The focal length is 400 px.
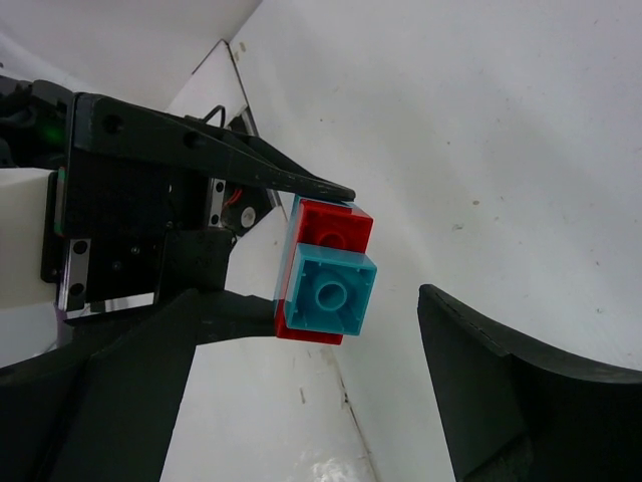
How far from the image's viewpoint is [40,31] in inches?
24.34

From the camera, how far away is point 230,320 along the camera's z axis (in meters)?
0.199

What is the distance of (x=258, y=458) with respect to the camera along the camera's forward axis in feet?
1.527

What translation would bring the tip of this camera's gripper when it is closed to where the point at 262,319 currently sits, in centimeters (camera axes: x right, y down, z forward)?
(-2.6, 2.0, 5.6)

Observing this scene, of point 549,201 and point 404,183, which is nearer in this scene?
point 549,201

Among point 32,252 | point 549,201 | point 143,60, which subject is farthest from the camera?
point 143,60

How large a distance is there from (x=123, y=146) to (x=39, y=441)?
0.414ft

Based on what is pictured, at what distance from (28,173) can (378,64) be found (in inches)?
15.75

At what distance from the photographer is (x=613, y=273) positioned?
0.283 metres

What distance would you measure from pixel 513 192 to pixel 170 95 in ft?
2.259

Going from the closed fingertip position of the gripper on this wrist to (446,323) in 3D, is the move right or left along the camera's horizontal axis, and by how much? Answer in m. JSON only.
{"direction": "right", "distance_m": 0.041}

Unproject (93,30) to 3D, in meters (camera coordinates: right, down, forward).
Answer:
(-0.373, -0.347, 0.637)

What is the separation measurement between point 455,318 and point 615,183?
26.9 cm

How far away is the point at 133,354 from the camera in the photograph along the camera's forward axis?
0.318ft

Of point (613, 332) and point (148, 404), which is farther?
point (613, 332)

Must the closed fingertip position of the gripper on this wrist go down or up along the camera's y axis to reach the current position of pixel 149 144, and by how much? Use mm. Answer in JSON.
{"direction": "up", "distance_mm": 62}

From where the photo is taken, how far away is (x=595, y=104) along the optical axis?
0.311 metres

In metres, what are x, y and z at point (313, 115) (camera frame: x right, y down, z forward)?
(-0.013, -0.169, 0.524)

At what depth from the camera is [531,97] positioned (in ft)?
1.131

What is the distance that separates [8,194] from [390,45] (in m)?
0.423

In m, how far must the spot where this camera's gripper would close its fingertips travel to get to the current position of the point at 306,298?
0.015

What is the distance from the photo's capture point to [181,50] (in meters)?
0.709

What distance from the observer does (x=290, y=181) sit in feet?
0.621

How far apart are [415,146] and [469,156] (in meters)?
0.061

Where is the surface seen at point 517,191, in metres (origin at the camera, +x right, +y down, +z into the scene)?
(0.166, -0.045, 0.338)

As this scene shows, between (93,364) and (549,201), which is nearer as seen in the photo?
(93,364)

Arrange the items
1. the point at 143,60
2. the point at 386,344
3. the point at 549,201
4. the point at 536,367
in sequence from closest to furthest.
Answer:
the point at 536,367 → the point at 549,201 → the point at 386,344 → the point at 143,60
